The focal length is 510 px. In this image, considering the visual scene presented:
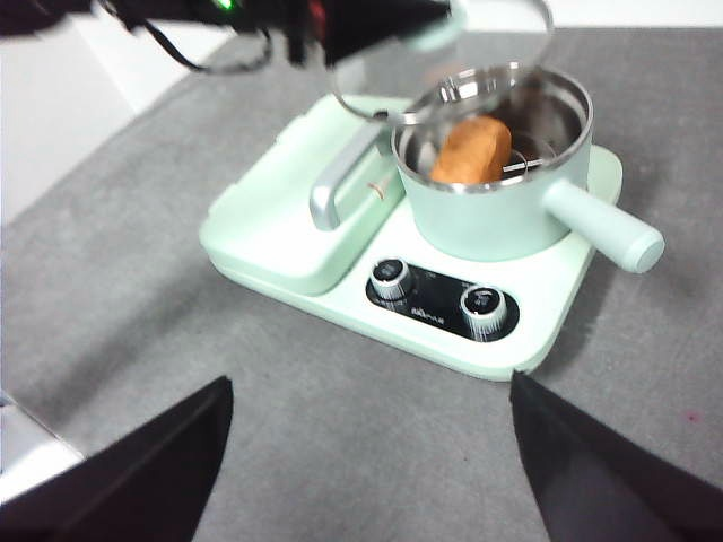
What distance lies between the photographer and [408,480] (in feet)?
1.261

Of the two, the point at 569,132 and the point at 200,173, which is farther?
the point at 200,173

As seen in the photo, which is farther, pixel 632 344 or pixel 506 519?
pixel 632 344

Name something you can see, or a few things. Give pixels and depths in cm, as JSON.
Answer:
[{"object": "desk", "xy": [339, 439], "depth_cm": 41.9}]

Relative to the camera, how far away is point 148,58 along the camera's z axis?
1295 millimetres

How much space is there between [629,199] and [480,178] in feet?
0.643

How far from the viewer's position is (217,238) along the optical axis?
495 millimetres

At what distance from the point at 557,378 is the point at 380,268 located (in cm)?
16.7

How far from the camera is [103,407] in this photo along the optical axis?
0.510 m

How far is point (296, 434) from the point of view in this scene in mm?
433

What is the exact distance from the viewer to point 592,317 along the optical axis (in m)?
0.428

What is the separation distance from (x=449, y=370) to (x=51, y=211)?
682mm

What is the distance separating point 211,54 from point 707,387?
0.987 m

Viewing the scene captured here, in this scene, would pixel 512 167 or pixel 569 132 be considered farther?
pixel 512 167

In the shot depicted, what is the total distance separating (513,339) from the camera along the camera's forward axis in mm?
373

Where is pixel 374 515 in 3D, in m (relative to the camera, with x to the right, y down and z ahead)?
(0.003, 0.180, 0.375)

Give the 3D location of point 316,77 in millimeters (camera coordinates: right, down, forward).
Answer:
(-88, -314, 833)

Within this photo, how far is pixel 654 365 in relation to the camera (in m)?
0.389
